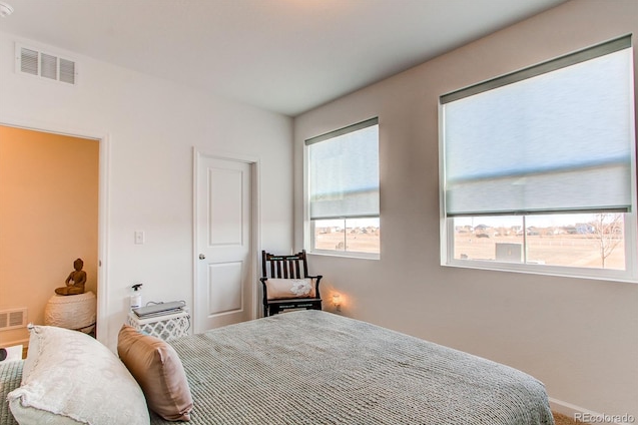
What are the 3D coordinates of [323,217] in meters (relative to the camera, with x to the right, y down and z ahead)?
(0.05, 0.06, 3.91)

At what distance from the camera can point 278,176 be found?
4.09m

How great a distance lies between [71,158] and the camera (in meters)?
3.65

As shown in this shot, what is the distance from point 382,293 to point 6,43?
3683 mm

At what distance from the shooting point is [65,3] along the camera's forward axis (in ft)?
6.74

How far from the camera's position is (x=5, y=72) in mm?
2340

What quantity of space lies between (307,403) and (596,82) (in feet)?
8.22

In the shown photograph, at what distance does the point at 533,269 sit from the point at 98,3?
11.3 ft

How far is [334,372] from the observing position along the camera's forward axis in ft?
4.45

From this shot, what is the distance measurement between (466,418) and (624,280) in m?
1.62

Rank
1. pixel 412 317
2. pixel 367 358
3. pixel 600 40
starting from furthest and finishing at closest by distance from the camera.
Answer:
1. pixel 412 317
2. pixel 600 40
3. pixel 367 358

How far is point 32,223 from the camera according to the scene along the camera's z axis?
11.1ft

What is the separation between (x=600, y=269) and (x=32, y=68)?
428 centimetres

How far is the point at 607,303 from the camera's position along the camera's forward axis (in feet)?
6.26

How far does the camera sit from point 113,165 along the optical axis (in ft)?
9.21

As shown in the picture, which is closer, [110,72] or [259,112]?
[110,72]

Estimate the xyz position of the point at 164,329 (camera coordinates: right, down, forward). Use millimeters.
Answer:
(-1347, 1019, 2757)

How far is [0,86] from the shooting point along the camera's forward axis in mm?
2322

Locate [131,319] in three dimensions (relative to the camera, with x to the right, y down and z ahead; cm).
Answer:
(-163, 93, 275)

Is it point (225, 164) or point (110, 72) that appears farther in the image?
point (225, 164)

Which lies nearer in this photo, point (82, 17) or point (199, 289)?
point (82, 17)

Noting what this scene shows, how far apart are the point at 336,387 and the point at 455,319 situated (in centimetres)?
173

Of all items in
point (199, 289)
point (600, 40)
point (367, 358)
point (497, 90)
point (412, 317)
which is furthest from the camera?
point (199, 289)
